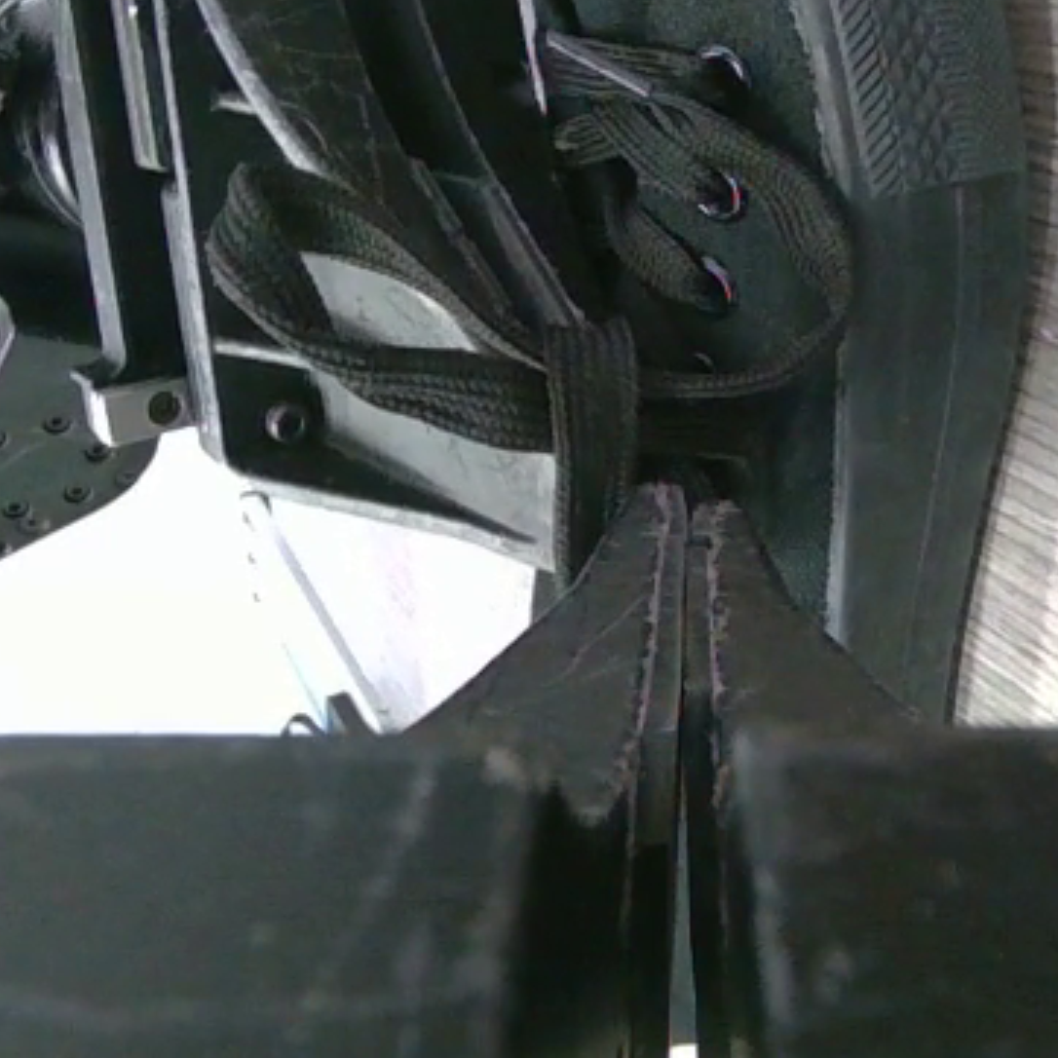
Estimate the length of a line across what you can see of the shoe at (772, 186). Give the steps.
True size ≈ 6.5 cm
Edges: (593, 215), (1023, 146)
Size in pixels = sqrt((1023 - 593)^2 + (215 - 146)^2) = 436 px
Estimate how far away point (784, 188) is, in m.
0.17
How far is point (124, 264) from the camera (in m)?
0.21
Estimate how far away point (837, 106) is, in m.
0.16
